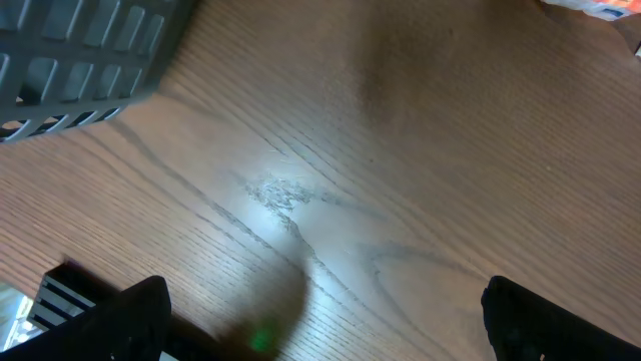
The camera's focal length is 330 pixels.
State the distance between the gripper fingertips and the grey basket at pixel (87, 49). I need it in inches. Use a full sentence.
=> Distance from the claw tips to the grey basket is estimated at 6.4 inches.
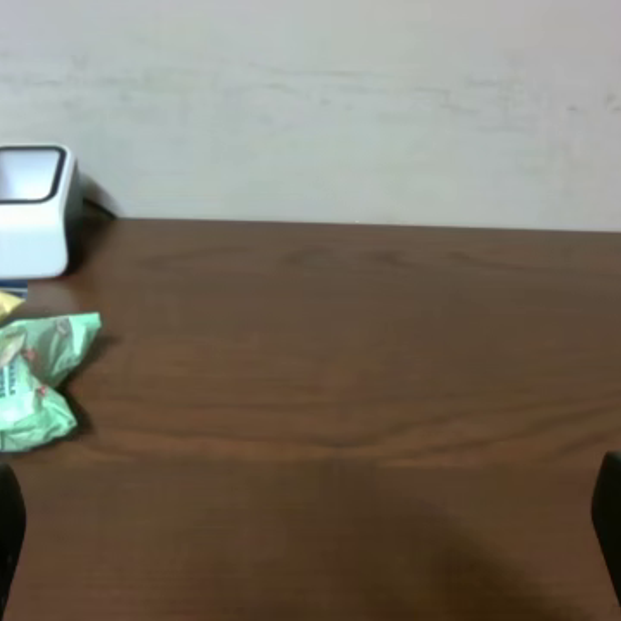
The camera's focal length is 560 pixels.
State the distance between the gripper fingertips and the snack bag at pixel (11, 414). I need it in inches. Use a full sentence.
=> Distance from the claw tips to the snack bag at pixel (11, 414) is estimated at 10.3 inches.
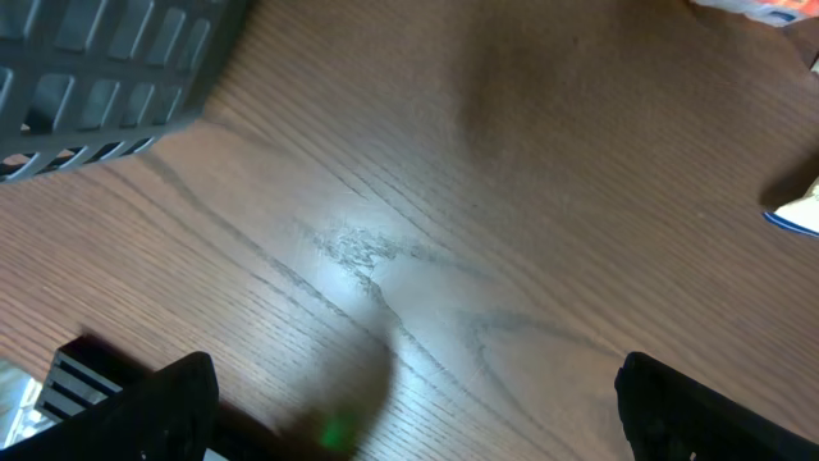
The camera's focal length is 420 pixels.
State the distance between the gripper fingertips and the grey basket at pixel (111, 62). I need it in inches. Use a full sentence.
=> Distance from the claw tips to the grey basket is estimated at 6.4 inches.
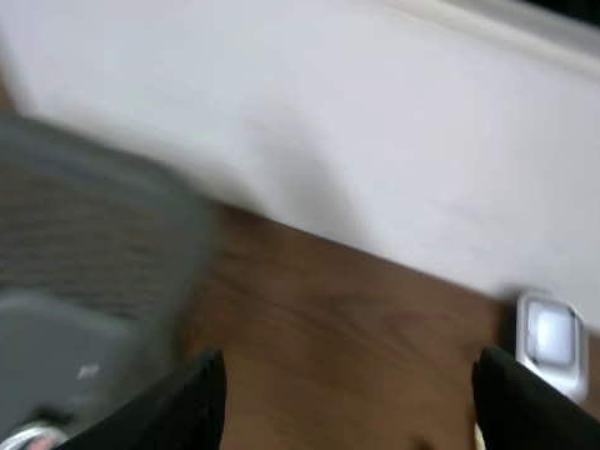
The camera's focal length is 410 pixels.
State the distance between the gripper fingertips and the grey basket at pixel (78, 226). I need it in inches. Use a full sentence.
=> Distance from the claw tips to the grey basket is estimated at 12.9 inches.
